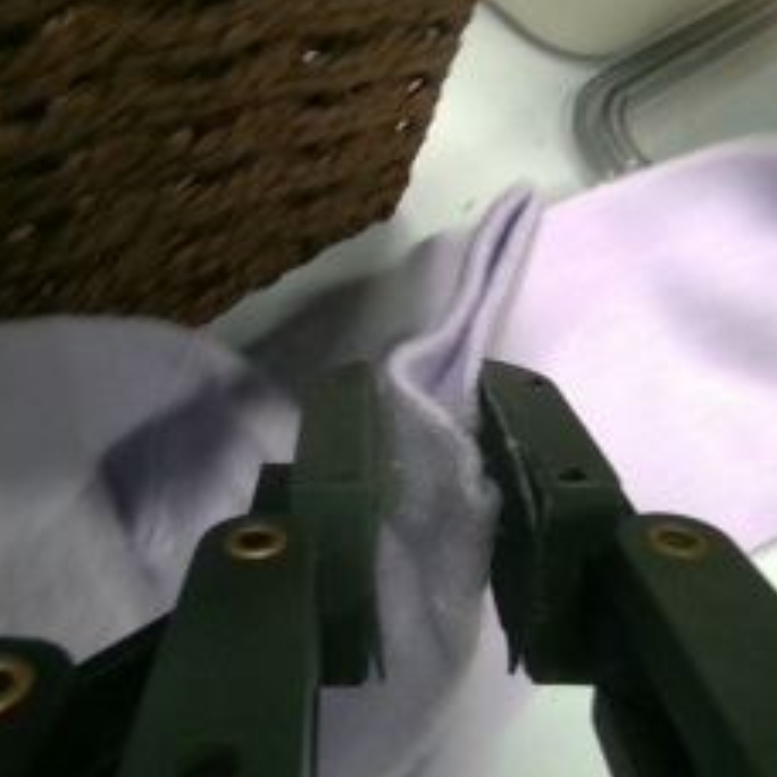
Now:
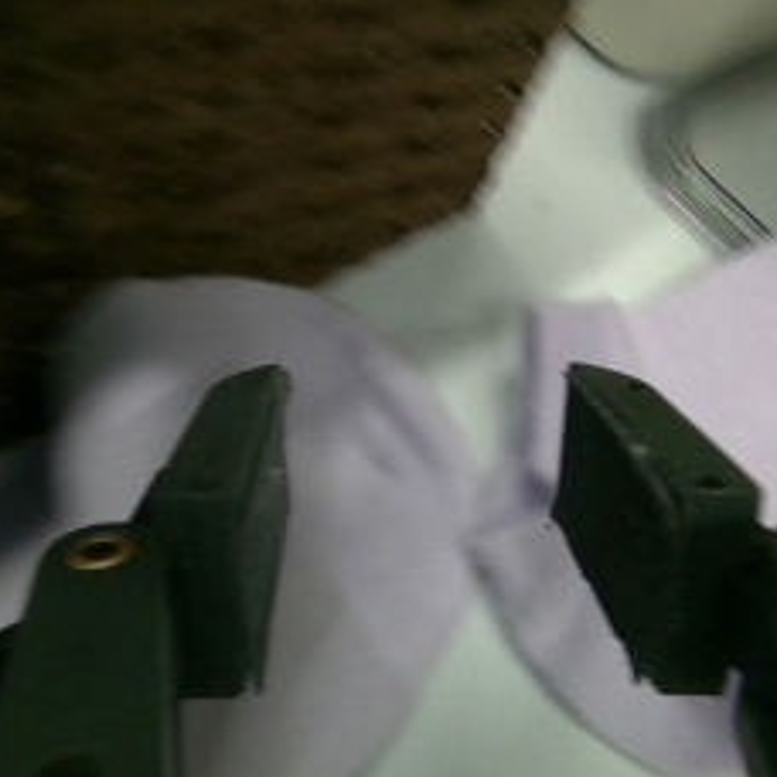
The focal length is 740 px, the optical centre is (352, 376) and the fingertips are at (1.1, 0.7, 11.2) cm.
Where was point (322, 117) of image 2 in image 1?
[190, 127]
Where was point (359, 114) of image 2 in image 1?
[237, 120]
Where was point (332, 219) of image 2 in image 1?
[219, 241]
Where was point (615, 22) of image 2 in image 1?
out of view
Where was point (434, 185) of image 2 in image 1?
[337, 191]
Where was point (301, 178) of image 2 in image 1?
[174, 198]
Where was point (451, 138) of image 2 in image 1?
[350, 139]
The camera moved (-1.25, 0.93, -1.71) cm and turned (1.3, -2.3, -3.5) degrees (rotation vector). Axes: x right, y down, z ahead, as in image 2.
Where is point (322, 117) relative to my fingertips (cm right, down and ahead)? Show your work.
In image 1: (190, 127)
Lens distortion: small
Without the rotation = (190, 127) rotated by (-1.3, 2.3, 3.5) degrees = (237, 139)
Shift in x = 237 − 322 = -85 px
Pixels from centre = 237 − 352 = -115 px
Depth = (focal length × move right − pixels from centre × move ahead) / shift = (740 × (-1.25) − (-115) × (-1.71)) / (-85) = (-925 − 196.65) / (-85) = -1121.65 / (-85) = 13.2 cm
Right of the camera = (x − centre x) × depth / focal length = (322 − 352) × 13.2 / 740 = -0.5 cm
Down from the camera = (y − centre y) × depth / focal length = (117 − 376) × 13.2 / 740 = -4.6 cm
Offset = (right, down, depth) − fingertips = (-0.5, -4.6, 13.2) − (1.1, 0.7, 11.2) = (-1.6, -5.3, 2.0) cm
Between the fingers? no
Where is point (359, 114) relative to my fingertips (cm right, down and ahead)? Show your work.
In image 1: (237, 120)
Lens distortion: small
Without the rotation = (237, 120) rotated by (-1.3, 2.3, 3.5) degrees = (283, 134)
Shift in x = 283 − 359 = -76 px
Pixels from centre = 283 − 352 = -69 px
Depth = (focal length × move right − pixels from centre × move ahead) / shift = (740 × (-1.25) − (-69) × (-1.71)) / (-76) = (-925 − 117.99) / (-76) = -1042.99 / (-76) = 13.7 cm
Right of the camera = (x − centre x) × depth / focal length = (359 − 352) × 13.7 / 740 = 0.1 cm
Down from the camera = (y − centre y) × depth / focal length = (114 − 376) × 13.7 / 740 = -4.9 cm
Offset = (right, down, depth) − fingertips = (0.1, -4.9, 13.7) − (1.1, 0.7, 11.2) = (-1.0, -5.6, 2.5) cm
Between the fingers? no
